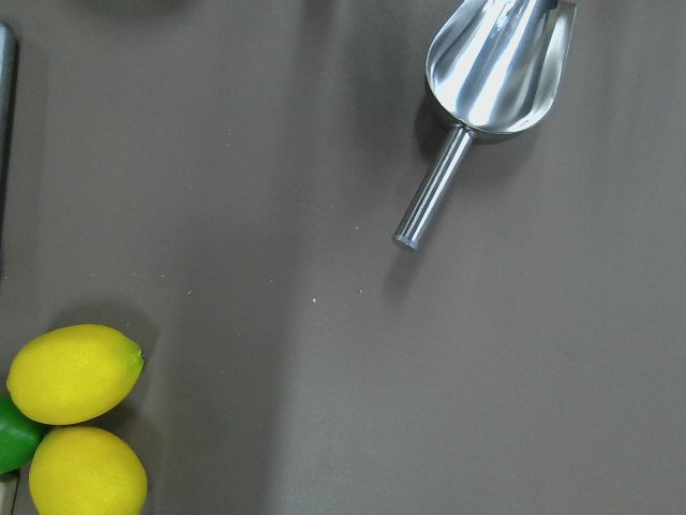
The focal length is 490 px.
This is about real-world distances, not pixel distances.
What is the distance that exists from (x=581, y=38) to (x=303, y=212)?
26.2 centimetres

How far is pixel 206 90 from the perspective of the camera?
39.4cm

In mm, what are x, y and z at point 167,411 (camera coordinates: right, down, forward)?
(-136, 121, 384)

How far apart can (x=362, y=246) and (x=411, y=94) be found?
0.126 meters

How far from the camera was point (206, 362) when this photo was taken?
0.385m

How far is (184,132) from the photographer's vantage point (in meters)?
0.393

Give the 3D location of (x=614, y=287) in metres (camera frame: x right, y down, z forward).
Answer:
(0.212, 0.024, 0.385)

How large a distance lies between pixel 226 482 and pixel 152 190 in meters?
0.235

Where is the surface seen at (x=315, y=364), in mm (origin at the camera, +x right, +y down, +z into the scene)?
(-21, 84, 385)

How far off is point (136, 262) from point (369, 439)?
22.8cm

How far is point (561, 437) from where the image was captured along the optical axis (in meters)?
0.381

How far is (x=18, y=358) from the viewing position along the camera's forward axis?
33.6 centimetres

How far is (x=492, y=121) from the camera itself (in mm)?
366

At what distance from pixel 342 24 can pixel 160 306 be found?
0.267 metres

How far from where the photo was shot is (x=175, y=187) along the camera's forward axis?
391mm

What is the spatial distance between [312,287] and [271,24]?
213 mm

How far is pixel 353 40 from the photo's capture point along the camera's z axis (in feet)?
1.297

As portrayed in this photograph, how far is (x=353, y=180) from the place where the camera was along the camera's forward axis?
0.390 meters
